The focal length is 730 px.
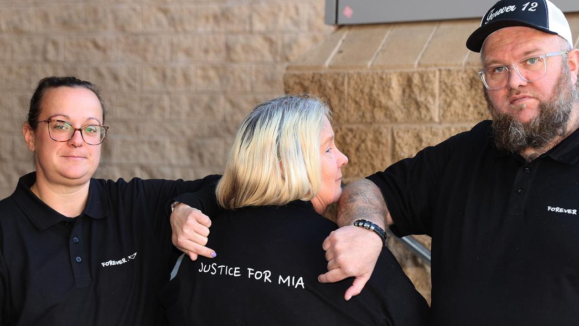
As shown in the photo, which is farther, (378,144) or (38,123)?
(378,144)

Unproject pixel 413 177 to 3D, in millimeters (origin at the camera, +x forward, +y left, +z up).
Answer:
(2496, -426, -50)

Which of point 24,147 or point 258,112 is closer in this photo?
point 258,112

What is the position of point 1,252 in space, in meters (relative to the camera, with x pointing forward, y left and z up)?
(2.18, 0.85, -0.26)

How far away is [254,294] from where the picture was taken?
6.23 feet

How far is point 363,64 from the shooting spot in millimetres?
3959

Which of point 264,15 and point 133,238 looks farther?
point 264,15

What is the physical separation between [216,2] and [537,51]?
10.8ft

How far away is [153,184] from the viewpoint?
2.61 meters

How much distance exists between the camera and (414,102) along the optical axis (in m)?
3.88

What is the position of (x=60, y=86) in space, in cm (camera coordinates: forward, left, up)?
(242, 75, 25)

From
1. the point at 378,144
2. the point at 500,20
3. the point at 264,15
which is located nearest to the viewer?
the point at 500,20

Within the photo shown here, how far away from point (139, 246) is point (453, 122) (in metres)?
2.01

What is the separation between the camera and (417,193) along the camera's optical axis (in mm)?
2467

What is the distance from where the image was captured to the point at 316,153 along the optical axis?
202 cm

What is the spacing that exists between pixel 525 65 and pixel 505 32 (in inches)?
4.9

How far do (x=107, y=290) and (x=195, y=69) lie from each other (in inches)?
123

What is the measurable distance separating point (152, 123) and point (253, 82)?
831mm

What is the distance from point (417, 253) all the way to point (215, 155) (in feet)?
6.39

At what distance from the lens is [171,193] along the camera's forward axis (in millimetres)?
2590

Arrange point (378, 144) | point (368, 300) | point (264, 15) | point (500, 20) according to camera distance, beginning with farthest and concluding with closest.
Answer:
point (264, 15), point (378, 144), point (500, 20), point (368, 300)

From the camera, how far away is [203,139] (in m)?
5.21

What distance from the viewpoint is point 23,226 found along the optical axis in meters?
2.25
